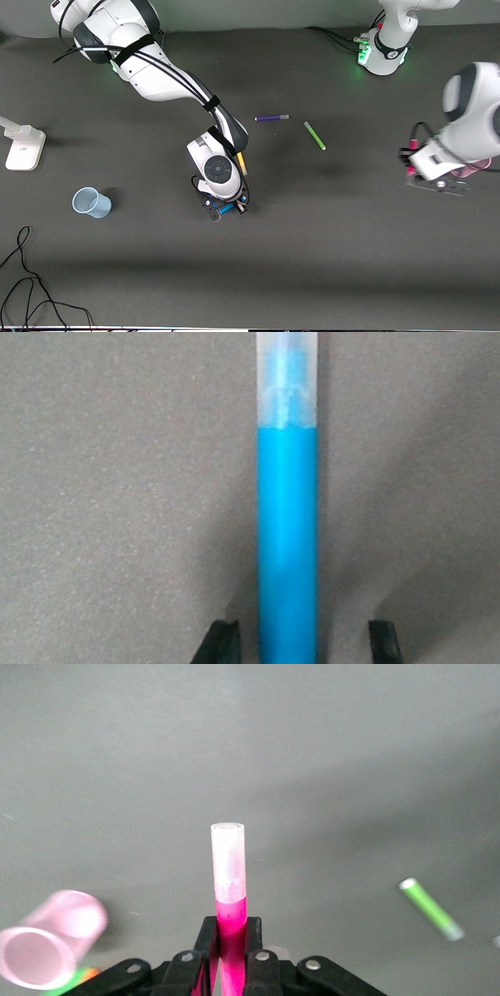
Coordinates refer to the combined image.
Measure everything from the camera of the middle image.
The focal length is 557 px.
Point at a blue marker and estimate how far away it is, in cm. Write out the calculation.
Position in the image: (290, 548)
Edges: (258, 528), (317, 528)
Size in pixels = 317 - 258 = 59 px
True size ≈ 1.5 cm
Depth = focal length * true size / size in pixels = 557 * 1.5 / 59 = 14.2 cm
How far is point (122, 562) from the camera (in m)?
0.15
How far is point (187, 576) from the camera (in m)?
0.15
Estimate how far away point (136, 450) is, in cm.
14.9
